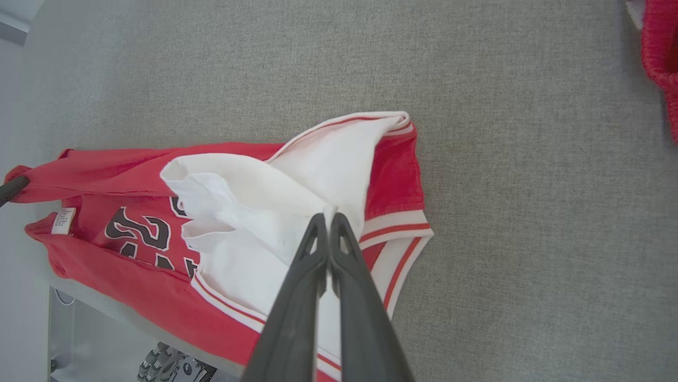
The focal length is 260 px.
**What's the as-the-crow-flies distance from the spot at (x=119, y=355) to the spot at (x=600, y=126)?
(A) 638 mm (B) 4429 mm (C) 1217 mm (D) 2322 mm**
(C) 1217 mm

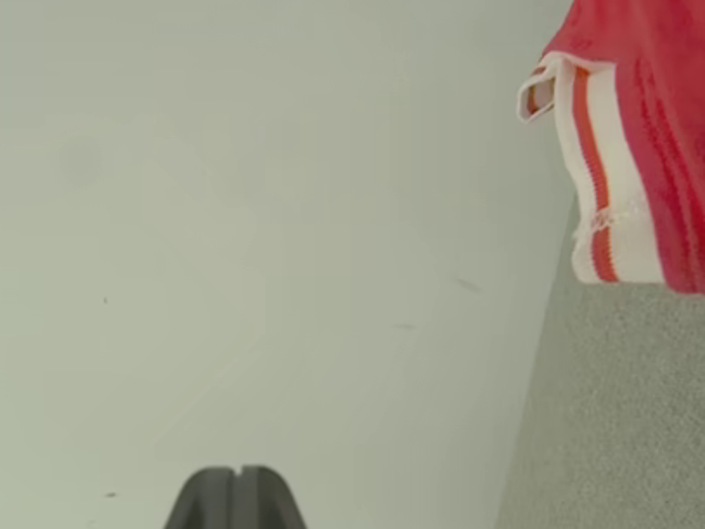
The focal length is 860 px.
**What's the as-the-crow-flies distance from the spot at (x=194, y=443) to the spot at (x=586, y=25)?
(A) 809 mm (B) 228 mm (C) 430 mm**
(C) 430 mm

